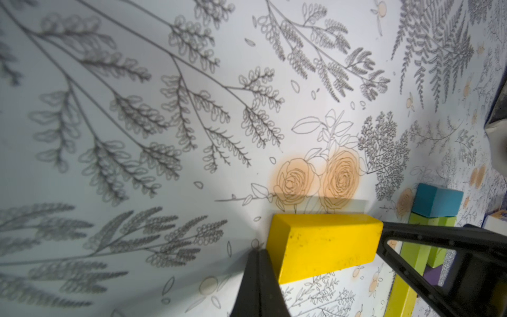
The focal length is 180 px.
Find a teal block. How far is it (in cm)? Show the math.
Pixel: (436, 203)
Edges: (434, 218), (440, 187)
Size in the image = √((440 − 434)² + (218 − 187)²) = 32 px
Actual size ≈ 3.0 cm
Distance from the camera = focal length × actual size / size in the image = 180 × 3.0 / 32 = 16.9 cm
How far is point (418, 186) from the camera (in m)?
0.183
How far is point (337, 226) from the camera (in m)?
0.103
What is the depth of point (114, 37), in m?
0.055
